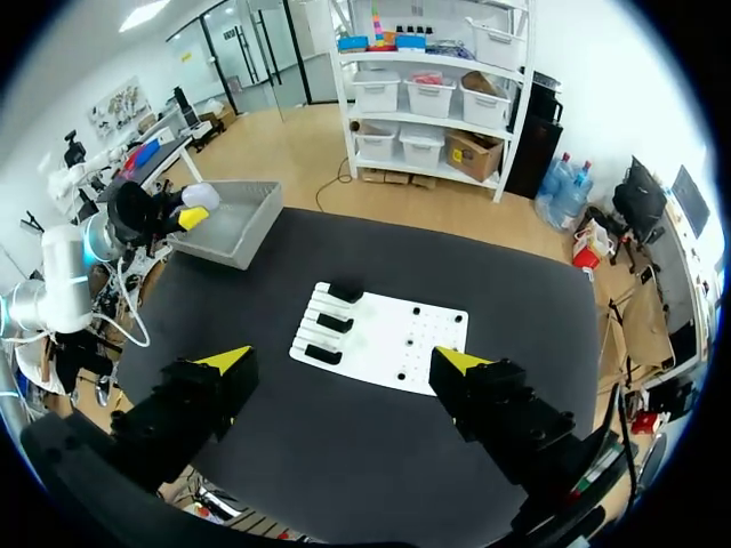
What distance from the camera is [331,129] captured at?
2390mm

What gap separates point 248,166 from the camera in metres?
2.214

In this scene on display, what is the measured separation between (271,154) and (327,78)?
64.35 inches

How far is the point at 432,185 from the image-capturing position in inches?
64.42

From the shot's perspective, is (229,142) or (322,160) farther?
(229,142)

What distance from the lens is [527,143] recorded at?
115.8cm

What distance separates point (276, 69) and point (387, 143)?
6.986 ft

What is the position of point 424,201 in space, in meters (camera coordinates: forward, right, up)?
(1.610, 0.513, 0.456)

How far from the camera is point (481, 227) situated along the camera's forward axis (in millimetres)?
1430

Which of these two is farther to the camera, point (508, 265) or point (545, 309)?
point (508, 265)

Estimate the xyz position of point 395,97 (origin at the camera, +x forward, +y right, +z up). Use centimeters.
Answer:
(118.0, 26.7, 101.7)

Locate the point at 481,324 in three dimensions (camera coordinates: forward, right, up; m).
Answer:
(0.389, 0.238, -0.108)

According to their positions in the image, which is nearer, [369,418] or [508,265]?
[369,418]

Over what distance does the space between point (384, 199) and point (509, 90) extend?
4.321 feet

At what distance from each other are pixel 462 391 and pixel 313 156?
2.330 m

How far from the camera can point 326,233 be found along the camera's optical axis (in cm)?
55.4

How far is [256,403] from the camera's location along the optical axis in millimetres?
358

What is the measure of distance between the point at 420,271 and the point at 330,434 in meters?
0.347

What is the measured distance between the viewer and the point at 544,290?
398mm

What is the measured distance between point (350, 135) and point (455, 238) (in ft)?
4.405

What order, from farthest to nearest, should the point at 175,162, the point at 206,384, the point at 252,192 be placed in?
the point at 175,162
the point at 252,192
the point at 206,384

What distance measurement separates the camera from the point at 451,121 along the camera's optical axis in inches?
46.47

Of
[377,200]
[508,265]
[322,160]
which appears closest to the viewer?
[508,265]
